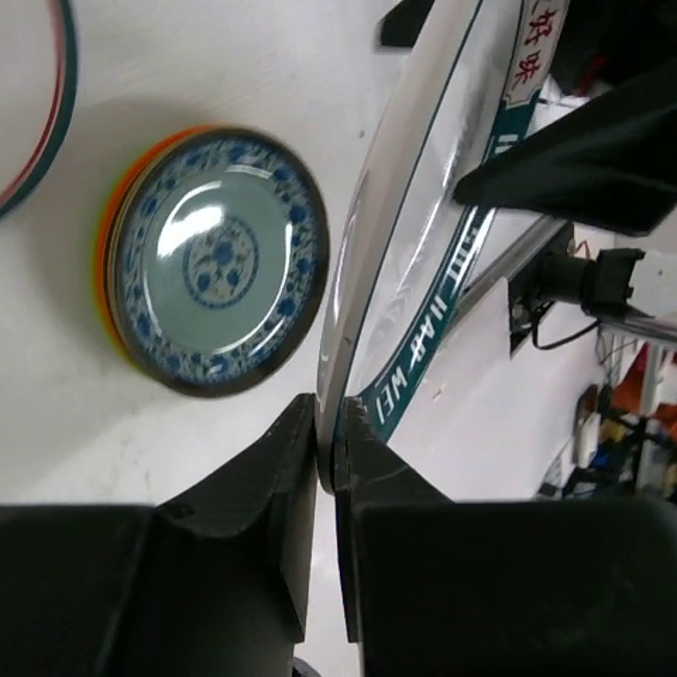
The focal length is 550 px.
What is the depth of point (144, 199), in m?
0.258
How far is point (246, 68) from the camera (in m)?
0.323
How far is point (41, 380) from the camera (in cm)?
27.8
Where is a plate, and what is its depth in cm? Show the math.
Pixel: (222, 246)
Endpoints: (186, 391), (251, 131)
Span in pixels = √((251 − 186)² + (391 − 131)²) = 268 px
True span ≈ 14.5 cm
Depth = focal length × true span ÷ span in pixels = 550 × 14.5 ÷ 268 = 29.8 cm
